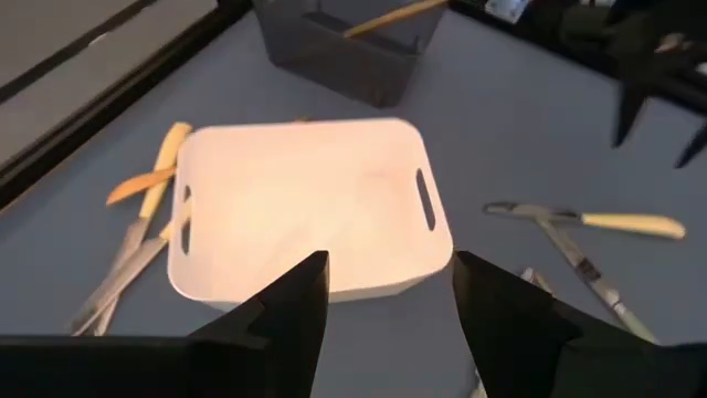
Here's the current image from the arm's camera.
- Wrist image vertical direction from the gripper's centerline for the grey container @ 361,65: Up
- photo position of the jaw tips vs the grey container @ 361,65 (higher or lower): Lower
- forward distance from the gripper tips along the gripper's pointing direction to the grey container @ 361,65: 31.2 cm
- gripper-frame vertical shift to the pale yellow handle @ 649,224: 9.7 cm down
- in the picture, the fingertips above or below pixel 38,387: Above
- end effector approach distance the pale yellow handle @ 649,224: 25.6 cm
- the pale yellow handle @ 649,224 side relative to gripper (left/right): Right
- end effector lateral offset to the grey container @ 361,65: 0.6 cm to the left
